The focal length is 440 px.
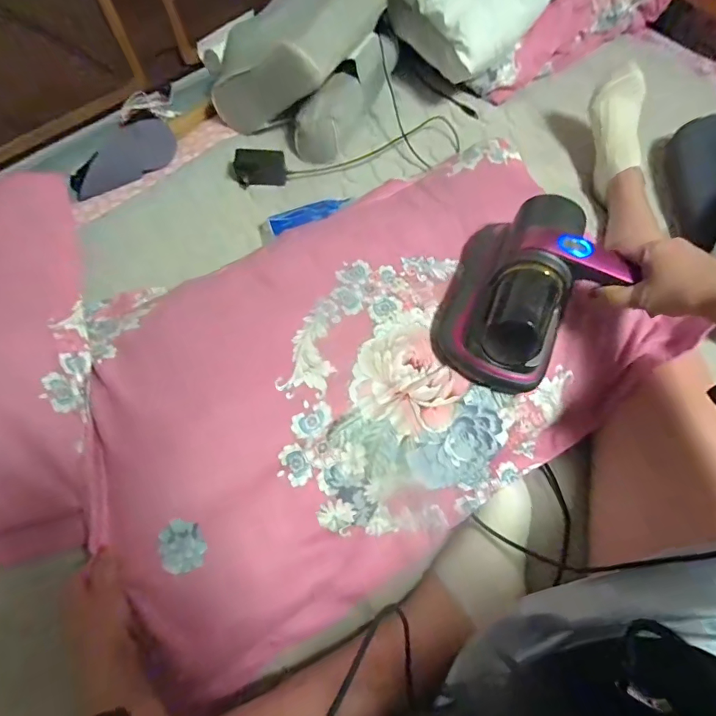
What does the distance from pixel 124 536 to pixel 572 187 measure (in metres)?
0.834

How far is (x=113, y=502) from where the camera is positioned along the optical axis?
1.582 ft

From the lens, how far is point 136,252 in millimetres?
681

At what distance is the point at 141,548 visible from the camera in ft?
1.514

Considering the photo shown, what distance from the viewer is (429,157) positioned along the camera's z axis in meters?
0.767

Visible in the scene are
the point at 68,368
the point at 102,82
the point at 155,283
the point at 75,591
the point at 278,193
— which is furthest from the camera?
the point at 102,82

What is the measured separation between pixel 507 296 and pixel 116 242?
0.574 m

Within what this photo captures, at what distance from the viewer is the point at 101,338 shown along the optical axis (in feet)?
1.790

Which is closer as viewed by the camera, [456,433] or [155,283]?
[456,433]

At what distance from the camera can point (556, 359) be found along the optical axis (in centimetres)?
51.0

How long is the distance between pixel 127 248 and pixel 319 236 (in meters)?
0.306

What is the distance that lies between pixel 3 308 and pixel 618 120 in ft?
2.986

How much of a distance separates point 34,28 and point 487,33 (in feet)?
2.350

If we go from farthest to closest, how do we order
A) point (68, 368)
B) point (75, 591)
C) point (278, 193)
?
1. point (278, 193)
2. point (68, 368)
3. point (75, 591)

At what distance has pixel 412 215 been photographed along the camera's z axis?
607 mm

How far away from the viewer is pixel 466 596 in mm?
466

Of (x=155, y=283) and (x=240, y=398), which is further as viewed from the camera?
(x=155, y=283)

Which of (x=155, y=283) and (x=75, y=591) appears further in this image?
(x=155, y=283)

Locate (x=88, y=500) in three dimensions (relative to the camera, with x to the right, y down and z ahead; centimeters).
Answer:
(-29.2, 15.6, 48.4)

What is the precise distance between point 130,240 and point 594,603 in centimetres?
76.9

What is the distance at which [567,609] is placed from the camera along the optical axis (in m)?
0.429

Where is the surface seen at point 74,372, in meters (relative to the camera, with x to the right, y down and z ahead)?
(-0.324, 0.019, 0.523)

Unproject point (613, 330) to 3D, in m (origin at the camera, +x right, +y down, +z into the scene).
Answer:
(0.303, -0.031, 0.509)
